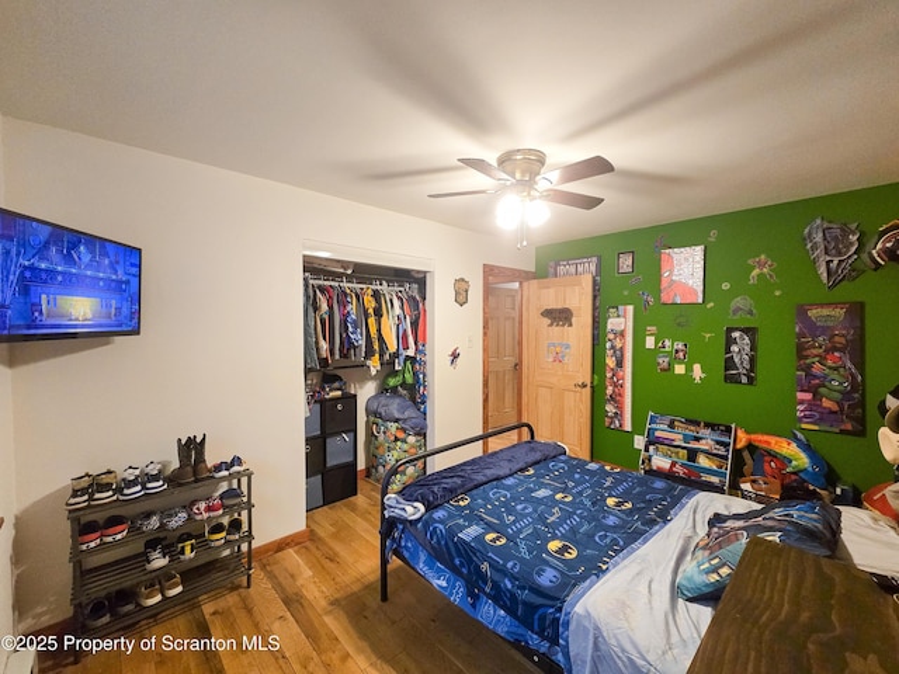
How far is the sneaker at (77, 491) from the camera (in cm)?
171.4
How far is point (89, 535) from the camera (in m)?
1.686
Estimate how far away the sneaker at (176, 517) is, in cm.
192.8
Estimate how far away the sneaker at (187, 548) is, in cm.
195.2
